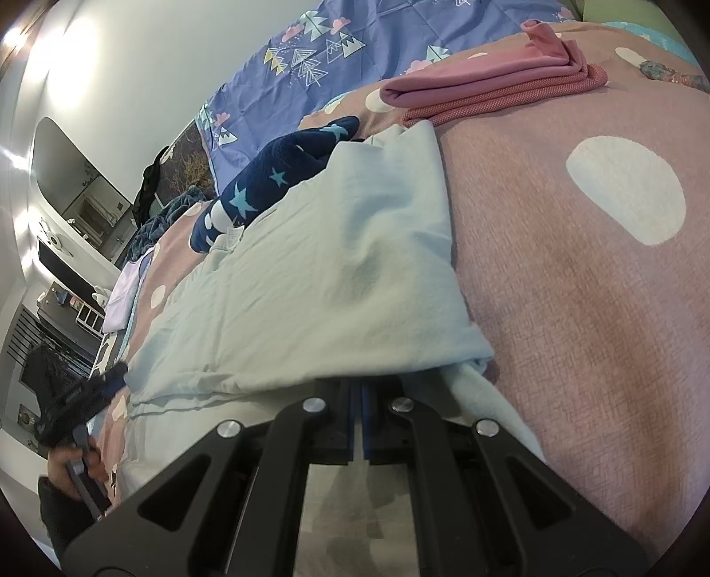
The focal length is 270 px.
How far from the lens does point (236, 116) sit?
86.7cm

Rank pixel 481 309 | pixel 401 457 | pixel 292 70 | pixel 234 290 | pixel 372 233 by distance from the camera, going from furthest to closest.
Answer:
pixel 292 70
pixel 234 290
pixel 372 233
pixel 481 309
pixel 401 457

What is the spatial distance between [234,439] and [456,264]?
10.8 cm

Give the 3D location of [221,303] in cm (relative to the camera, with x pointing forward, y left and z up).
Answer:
(23.2, 12.7, -2.0)

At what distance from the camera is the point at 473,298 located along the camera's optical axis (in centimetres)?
10.1

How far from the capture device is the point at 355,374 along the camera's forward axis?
9.6 centimetres

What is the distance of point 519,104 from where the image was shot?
0.143 meters

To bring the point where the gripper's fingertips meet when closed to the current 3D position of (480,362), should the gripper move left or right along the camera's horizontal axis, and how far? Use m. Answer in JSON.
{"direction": "right", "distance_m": 0.040}

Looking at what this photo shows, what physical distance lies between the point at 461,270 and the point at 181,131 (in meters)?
1.547

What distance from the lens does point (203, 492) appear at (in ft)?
0.134

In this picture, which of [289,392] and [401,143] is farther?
[401,143]

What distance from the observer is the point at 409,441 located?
0.066m

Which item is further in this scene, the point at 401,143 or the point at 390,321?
the point at 401,143

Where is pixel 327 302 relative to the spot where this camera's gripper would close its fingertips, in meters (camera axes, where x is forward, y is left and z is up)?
(0.008, 0.016, 0.026)

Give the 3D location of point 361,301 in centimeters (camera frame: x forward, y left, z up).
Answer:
(11.7, -0.2, -0.8)

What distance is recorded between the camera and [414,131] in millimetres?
173

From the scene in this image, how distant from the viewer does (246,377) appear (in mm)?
149

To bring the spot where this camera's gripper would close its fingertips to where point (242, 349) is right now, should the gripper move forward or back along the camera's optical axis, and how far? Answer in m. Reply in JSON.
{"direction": "forward", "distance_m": 0.042}

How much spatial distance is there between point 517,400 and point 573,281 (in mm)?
45

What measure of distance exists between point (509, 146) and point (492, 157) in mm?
14

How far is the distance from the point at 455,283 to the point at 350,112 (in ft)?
1.645

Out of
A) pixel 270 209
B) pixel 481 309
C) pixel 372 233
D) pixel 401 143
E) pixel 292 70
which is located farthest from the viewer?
pixel 292 70

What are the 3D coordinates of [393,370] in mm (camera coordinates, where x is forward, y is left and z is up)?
(87, -12, -30)

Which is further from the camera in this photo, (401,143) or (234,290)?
(234,290)

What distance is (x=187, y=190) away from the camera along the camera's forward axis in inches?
40.10

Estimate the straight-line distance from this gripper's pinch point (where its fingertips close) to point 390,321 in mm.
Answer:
40

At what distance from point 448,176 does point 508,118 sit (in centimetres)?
7.2
